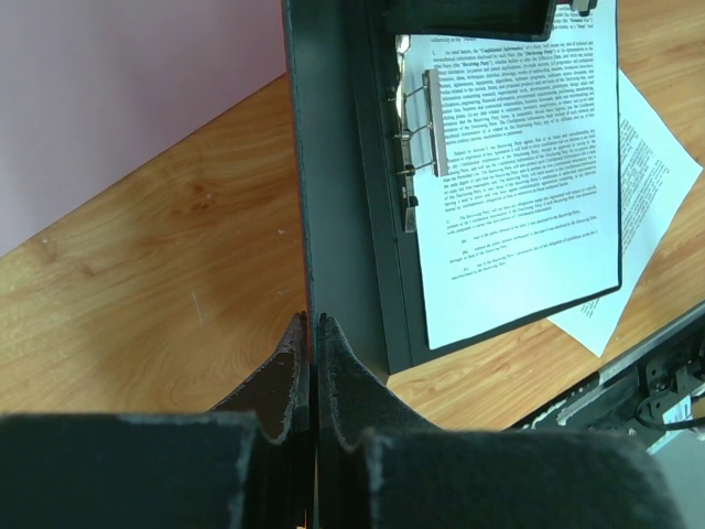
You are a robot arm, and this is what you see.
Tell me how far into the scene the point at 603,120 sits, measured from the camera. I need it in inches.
roughly 16.4in
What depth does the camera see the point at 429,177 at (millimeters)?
roughly 345mm
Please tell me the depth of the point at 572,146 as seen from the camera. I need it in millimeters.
roughly 404mm
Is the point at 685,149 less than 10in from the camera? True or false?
false
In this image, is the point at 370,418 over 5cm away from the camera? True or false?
true
